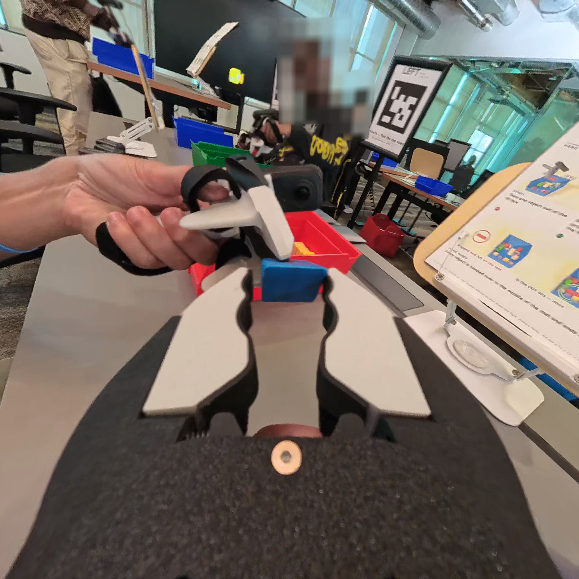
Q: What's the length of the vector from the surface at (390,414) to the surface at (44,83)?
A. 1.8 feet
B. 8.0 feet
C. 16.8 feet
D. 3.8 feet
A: C.
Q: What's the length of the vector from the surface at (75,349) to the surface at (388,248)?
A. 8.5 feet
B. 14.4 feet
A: A.
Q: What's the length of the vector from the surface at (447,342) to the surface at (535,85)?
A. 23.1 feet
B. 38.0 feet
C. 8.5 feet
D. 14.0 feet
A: A.
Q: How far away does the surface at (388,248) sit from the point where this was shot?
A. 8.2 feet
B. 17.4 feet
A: A.
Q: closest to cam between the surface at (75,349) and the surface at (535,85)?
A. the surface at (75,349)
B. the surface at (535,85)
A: A.
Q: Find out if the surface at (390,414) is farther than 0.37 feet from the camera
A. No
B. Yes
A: A.
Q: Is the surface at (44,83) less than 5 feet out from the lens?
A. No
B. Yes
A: A.
